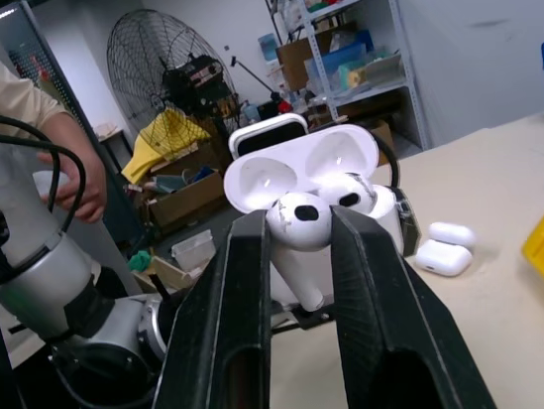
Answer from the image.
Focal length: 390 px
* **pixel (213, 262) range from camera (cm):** 7.3
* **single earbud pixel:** (301, 223)
